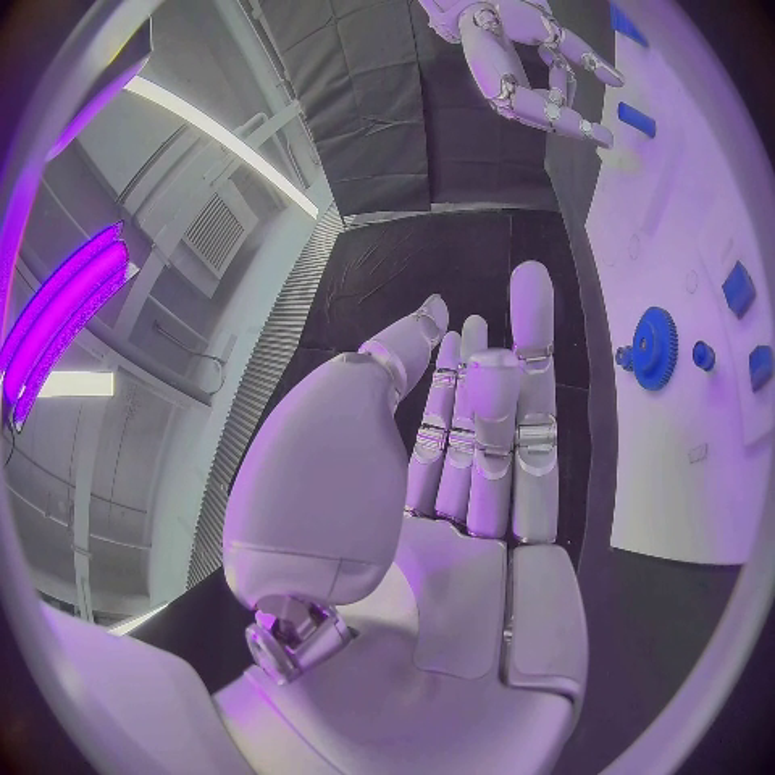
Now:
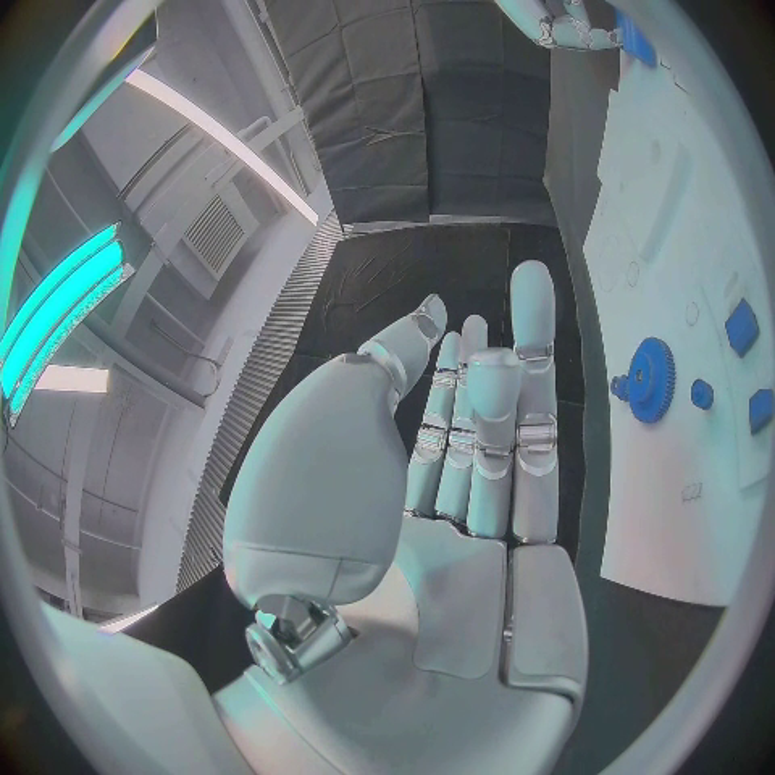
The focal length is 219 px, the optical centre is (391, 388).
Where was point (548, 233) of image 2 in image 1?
[549, 217]
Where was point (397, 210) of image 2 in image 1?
[398, 200]
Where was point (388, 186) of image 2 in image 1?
[388, 176]
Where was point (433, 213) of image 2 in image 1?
[434, 202]
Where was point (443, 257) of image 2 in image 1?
[445, 245]
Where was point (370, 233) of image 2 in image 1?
[371, 223]
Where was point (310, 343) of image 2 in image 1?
[314, 336]
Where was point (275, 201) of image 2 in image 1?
[274, 196]
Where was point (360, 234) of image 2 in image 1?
[361, 226]
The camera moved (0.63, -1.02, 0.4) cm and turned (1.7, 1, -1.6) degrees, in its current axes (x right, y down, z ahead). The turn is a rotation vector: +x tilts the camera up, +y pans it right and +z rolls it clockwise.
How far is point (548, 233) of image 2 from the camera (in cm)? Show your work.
In image 1: (549, 217)
Lens distortion: too large to triangulate
Depth by eye ≈ 90.1 cm
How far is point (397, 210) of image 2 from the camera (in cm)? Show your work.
In image 1: (398, 200)
Lens distortion: too large to triangulate
Depth by eye ≈ 113.5 cm
